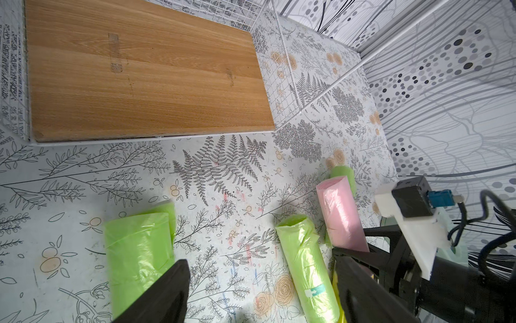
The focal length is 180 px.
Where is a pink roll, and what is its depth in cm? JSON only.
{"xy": [344, 229], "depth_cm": 26.3}
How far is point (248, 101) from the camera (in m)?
0.313
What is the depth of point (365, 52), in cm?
66.4
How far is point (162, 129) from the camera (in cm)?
23.1
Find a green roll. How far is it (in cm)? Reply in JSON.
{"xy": [298, 236], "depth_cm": 26.2}
